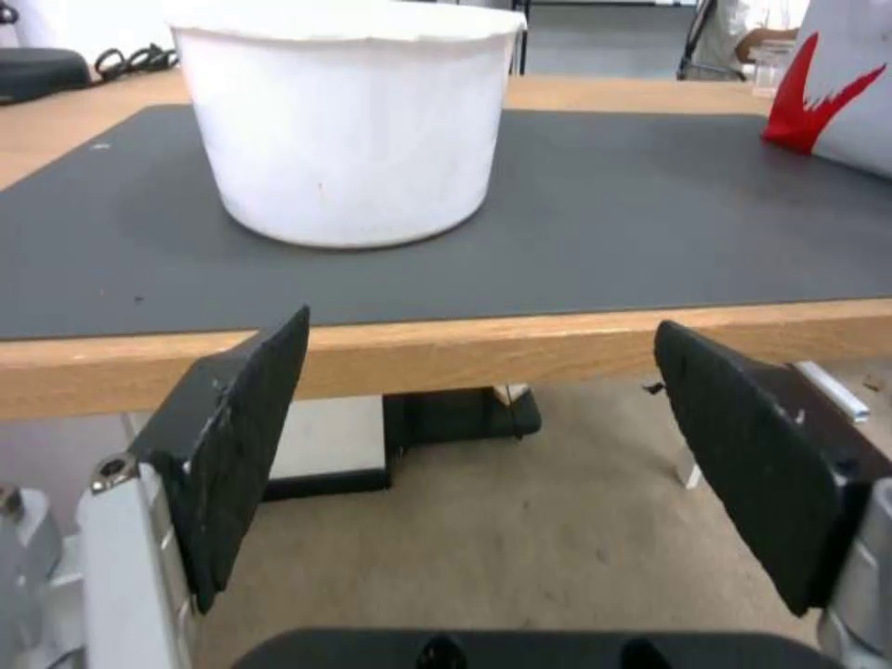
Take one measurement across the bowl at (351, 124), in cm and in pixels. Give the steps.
Physical size ≈ 18.0 cm
Edge pixels: (198, 124), (499, 124)
Size in the image = 499 - 198 = 301 px
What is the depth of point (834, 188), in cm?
40.3
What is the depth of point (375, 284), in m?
0.251
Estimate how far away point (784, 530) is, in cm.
8.4
